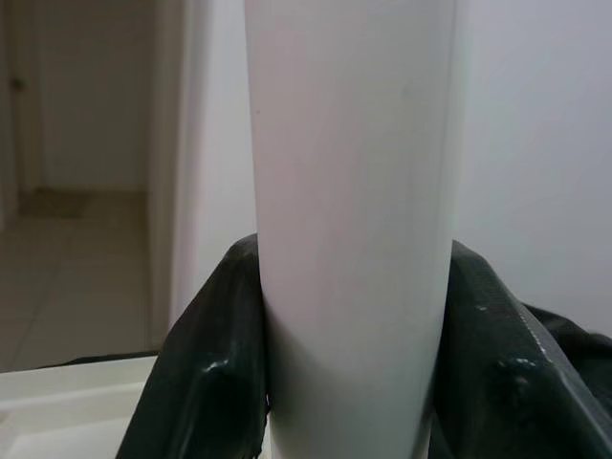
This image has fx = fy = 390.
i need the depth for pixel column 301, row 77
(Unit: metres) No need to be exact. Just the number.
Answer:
0.06
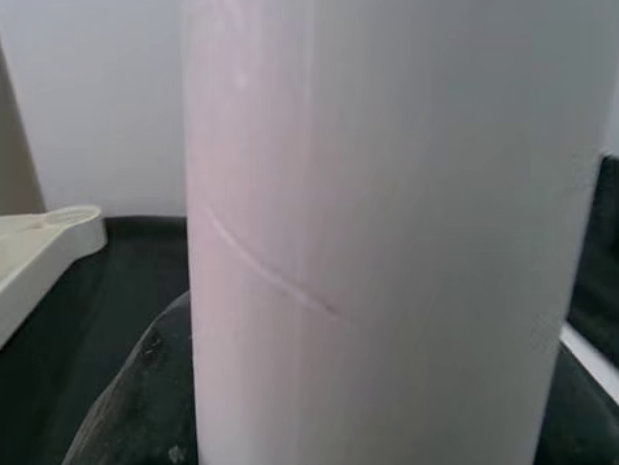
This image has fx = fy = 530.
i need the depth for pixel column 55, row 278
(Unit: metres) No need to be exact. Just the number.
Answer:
0.43
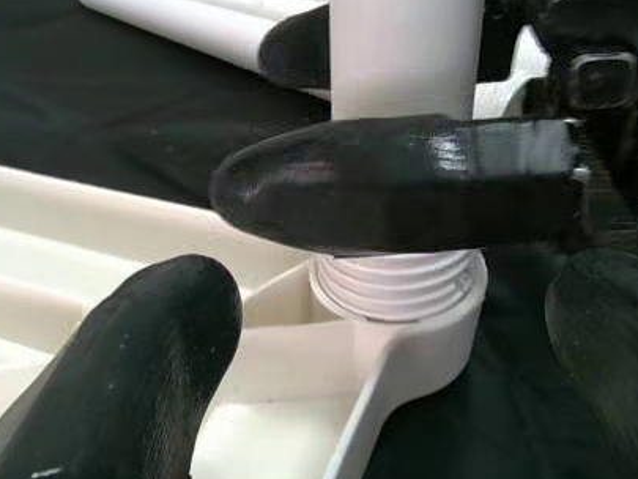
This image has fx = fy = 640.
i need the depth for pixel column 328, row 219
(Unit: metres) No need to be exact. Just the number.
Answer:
0.13
